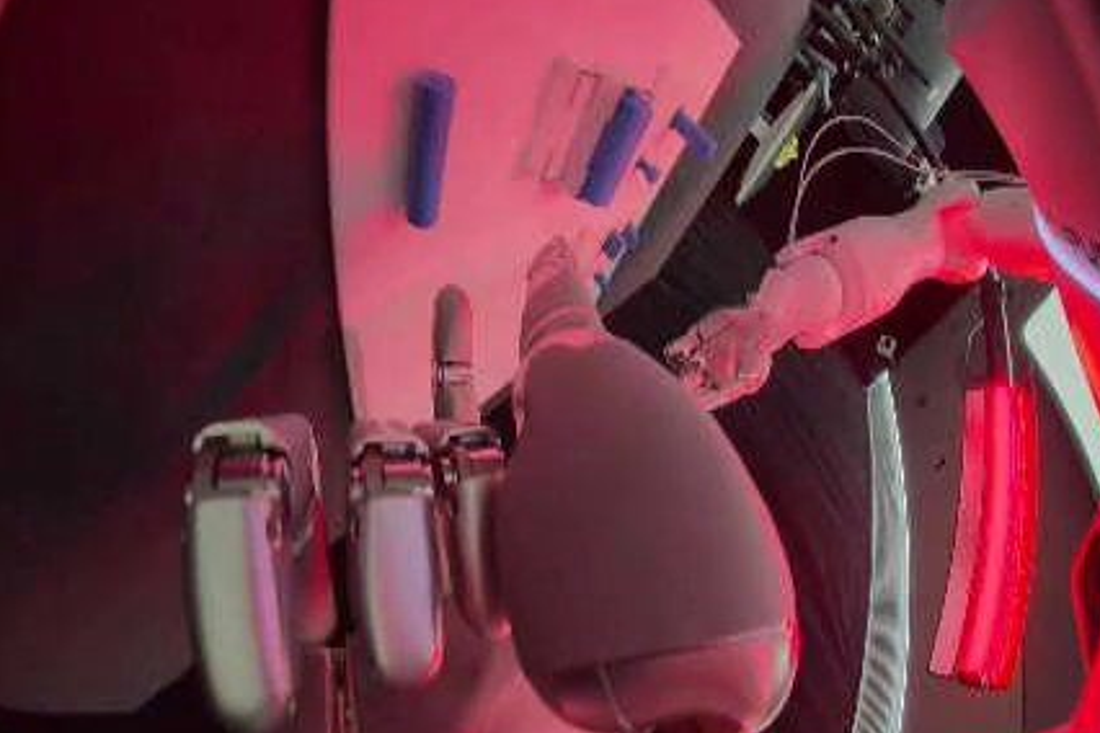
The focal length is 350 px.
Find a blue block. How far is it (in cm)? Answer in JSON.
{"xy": [429, 91], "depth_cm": 9.8}
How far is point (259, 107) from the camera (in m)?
0.072
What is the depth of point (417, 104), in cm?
10.3
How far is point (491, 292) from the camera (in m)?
0.256
